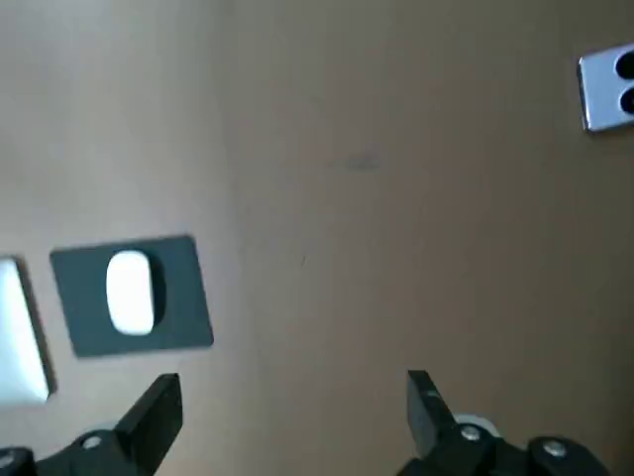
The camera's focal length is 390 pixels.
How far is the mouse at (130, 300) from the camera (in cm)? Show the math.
Real size ≈ 11.7 cm
Edge pixels: (125, 251), (134, 335)
Apparent size = √((134 − 125)² + (335 − 251)²) = 84 px
Depth = focal length × real size ÷ apparent size = 390 × 11.7 ÷ 84 = 54.3 cm
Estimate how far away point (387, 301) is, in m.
0.517
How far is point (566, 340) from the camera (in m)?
0.515
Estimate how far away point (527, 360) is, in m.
0.522
